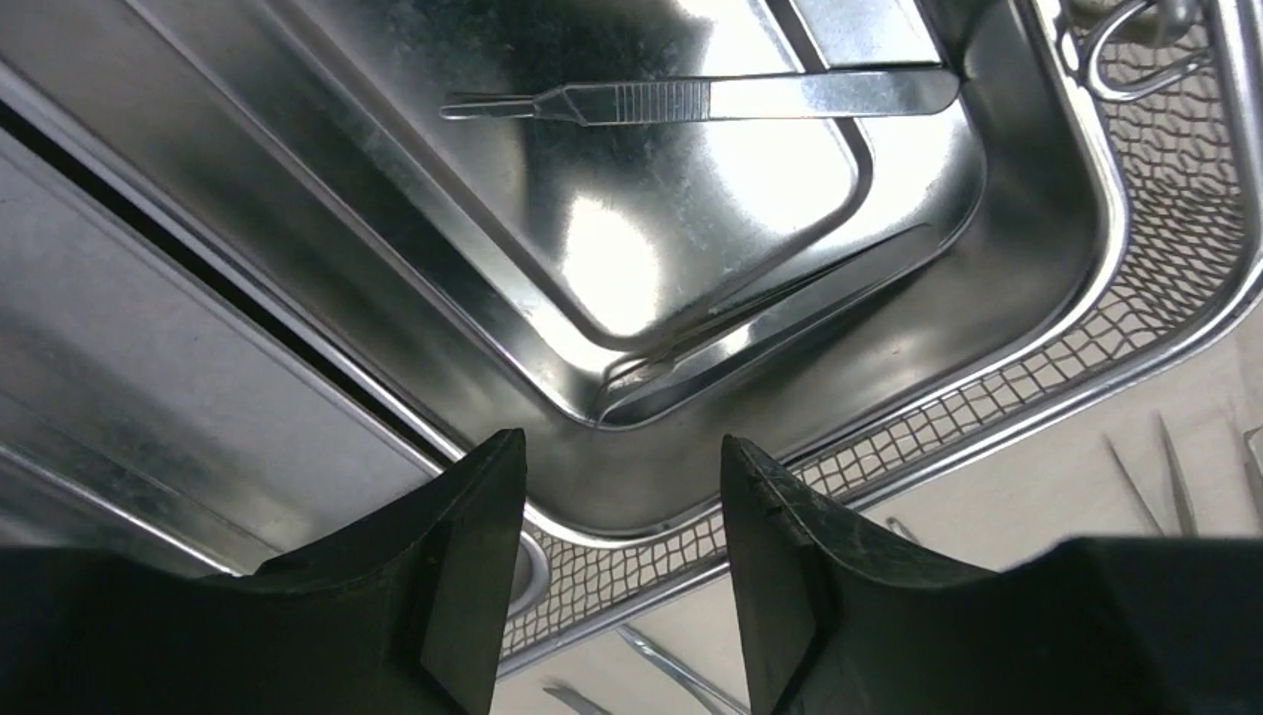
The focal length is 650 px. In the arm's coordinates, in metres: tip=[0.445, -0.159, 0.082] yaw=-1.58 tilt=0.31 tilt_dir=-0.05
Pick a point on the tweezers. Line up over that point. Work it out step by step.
Tweezers: pixel (897, 90)
Spot straight below the gripper: (620, 316)
Offset right in the picture ≈ 0.070 m
Offset up in the picture ≈ 0.067 m
Picture right, in the arm's axes = (cos(yaw), sin(yaw)) = (cos(-1.58), sin(-1.58)) = (-0.009, -1.000)
Picture up, in the arm's axes = (-sin(yaw), cos(yaw)) = (1.000, -0.009)
Move = offset right · picture right + offset up · picture up = 0.070 · (-0.009, -1.000) + 0.067 · (1.000, -0.009) = (0.066, -0.071) m
Goal = tip + move = (0.445, -0.159) + (0.066, -0.071) = (0.511, -0.230) m
Distance to move = √(0.066² + (-0.071)²) = 0.097 m
Lined up already (within 0.02 m)? 0.097 ≥ 0.02, so no
